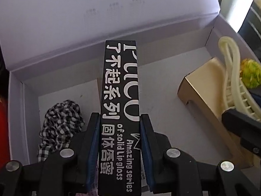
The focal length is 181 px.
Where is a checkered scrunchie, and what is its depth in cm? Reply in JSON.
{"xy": [60, 126], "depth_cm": 13.2}
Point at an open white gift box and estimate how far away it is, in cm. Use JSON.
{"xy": [18, 108], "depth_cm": 14.0}
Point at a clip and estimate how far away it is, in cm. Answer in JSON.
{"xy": [236, 79], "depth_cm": 11.6}
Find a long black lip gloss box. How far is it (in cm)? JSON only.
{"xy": [121, 96], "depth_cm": 12.0}
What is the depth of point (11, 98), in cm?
13.2
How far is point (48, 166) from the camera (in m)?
0.067
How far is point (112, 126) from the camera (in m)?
0.108
